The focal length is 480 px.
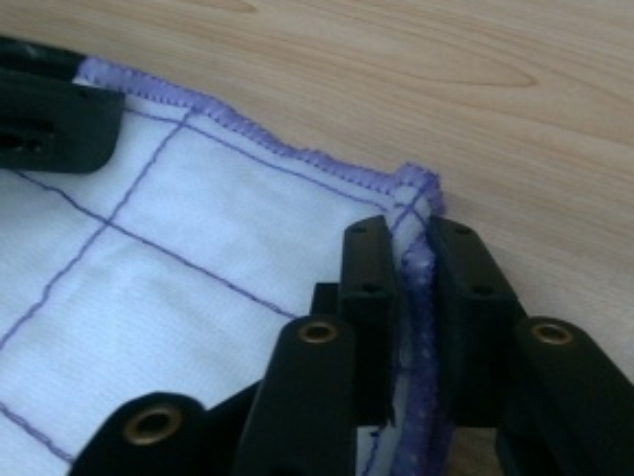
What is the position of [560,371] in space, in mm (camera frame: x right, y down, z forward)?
(32, 17, 59)

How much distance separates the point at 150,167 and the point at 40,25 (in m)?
0.11

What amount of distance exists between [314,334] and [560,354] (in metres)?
0.03

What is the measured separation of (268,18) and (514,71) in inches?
3.38

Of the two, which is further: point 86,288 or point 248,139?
point 248,139

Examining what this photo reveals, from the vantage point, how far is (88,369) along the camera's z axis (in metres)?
0.09

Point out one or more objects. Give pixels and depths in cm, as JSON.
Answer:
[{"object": "cloth", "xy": [170, 262], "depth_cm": 10.3}]

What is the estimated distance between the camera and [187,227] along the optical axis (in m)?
0.11

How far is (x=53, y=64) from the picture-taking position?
12.6 cm

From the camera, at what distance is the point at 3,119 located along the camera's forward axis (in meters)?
0.13

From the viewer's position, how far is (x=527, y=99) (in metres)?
0.13

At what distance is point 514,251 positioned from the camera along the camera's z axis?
11.3 cm

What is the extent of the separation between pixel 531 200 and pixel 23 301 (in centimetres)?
11.9

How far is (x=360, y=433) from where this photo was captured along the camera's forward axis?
80mm

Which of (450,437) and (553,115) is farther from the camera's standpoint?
(553,115)

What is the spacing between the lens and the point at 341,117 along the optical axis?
142mm

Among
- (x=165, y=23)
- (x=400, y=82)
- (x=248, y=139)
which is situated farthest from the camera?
(x=165, y=23)

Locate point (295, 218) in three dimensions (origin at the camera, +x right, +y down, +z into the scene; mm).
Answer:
(-4, -4, 104)
